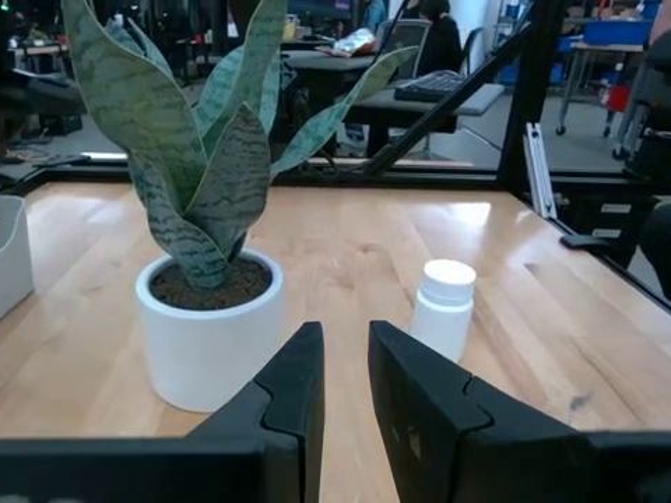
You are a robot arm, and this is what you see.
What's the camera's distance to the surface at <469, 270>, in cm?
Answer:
Roughly 32.6 cm from the viewpoint.
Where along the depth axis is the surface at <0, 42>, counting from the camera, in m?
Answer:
Looks like 0.298 m.
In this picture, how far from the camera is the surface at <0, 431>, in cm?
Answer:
It's roughly 25.3 cm from the lens.
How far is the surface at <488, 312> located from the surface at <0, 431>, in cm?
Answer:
Around 37.4 cm.
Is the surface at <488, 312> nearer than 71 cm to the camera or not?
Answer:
yes
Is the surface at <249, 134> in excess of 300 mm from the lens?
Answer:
no
